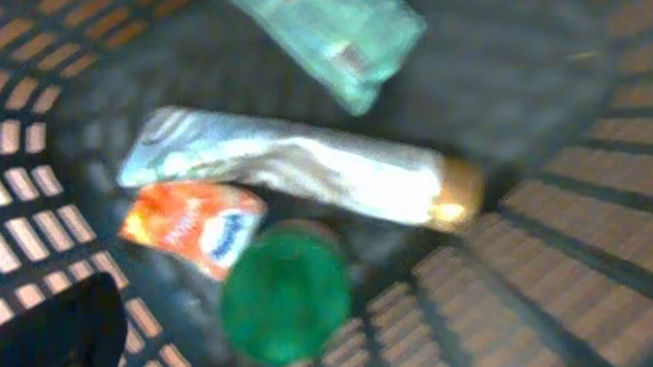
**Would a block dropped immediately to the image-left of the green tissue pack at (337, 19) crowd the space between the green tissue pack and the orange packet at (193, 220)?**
yes

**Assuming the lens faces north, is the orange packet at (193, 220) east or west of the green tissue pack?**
west

